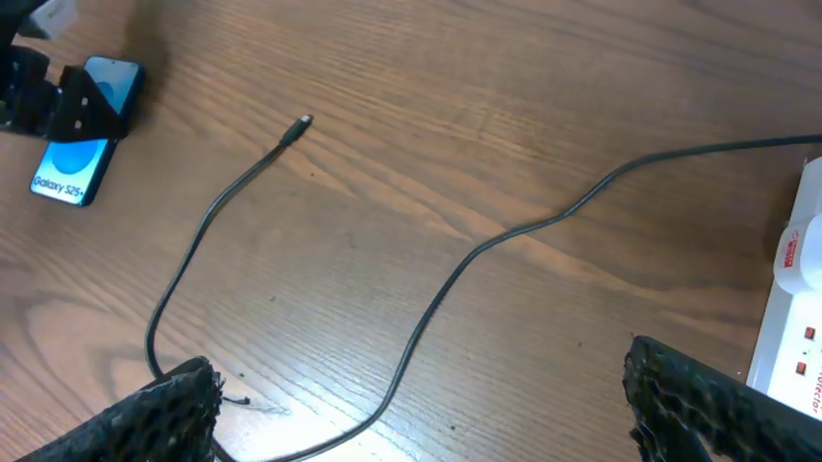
How far forward is the socket near x=795, y=308, measured from the fingertips along where the gripper points?
Answer: 14.2 cm.
Compared with the jaws, is the socket near x=795, y=308 on the left or the right?
Answer: Right.
